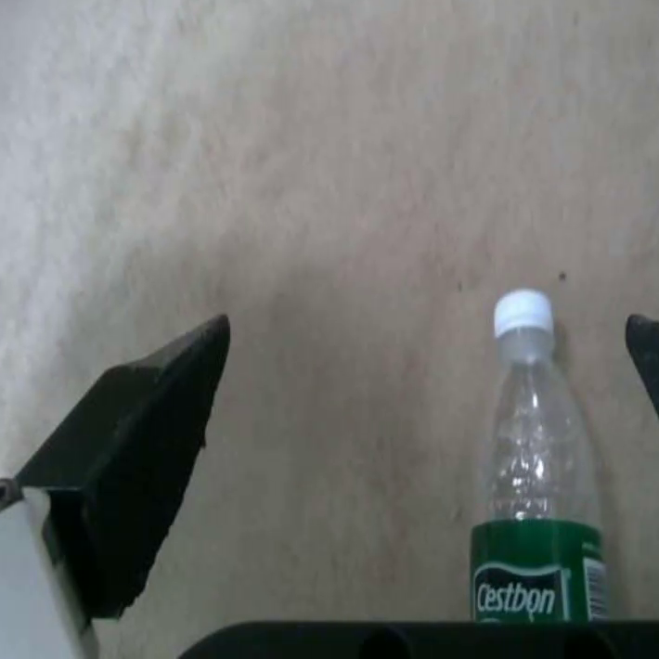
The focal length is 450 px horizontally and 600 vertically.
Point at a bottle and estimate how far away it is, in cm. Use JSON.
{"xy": [536, 546], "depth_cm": 19.3}
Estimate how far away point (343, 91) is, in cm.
37.1
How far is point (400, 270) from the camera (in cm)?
30.0
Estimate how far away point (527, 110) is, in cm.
31.0
